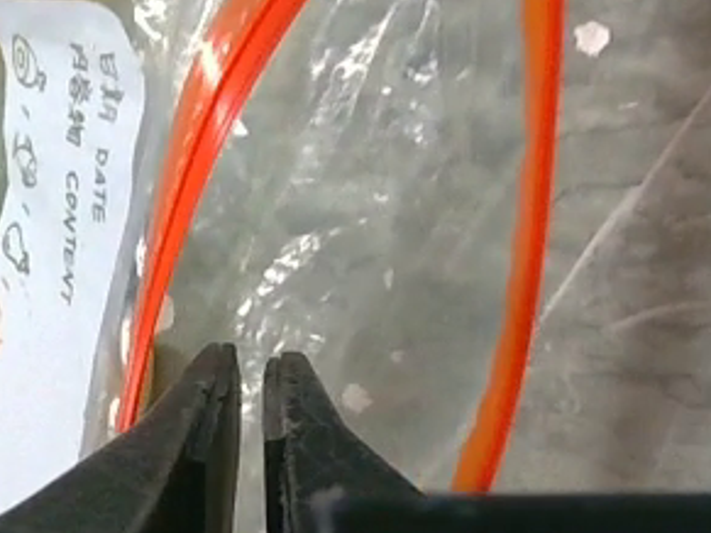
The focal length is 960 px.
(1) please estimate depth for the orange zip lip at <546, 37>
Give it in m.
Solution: The orange zip lip at <546, 37> sits about 0.201m away.
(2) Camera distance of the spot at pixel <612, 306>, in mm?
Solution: 187mm, roughly.
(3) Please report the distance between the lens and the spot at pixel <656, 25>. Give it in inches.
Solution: Maybe 7.3in.
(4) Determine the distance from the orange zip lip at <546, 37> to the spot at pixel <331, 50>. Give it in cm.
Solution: Roughly 6.1cm.
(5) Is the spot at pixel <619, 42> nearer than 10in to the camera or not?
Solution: yes
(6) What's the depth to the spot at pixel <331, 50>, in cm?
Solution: Looks like 24.1cm.
